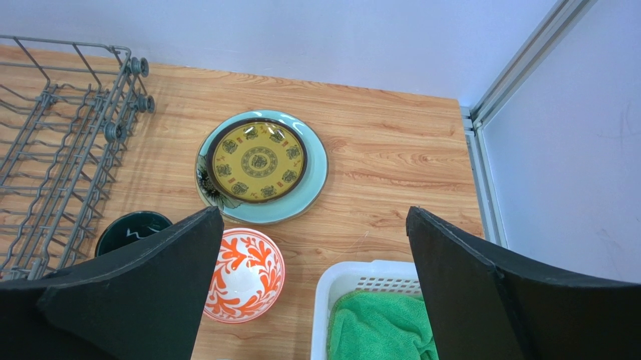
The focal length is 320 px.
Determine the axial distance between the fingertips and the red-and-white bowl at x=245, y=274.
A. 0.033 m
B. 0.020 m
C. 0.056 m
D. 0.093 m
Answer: D. 0.093 m
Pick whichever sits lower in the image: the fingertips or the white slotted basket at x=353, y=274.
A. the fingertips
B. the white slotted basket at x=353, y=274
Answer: B. the white slotted basket at x=353, y=274
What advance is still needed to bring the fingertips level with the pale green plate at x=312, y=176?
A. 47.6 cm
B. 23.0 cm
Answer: B. 23.0 cm
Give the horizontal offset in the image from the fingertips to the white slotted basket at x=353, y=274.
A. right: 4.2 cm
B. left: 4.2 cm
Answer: A. right: 4.2 cm
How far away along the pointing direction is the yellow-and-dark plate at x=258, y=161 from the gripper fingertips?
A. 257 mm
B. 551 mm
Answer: A. 257 mm
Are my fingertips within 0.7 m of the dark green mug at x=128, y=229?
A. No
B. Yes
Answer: B. Yes
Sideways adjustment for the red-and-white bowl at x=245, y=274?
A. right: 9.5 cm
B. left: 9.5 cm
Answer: B. left: 9.5 cm
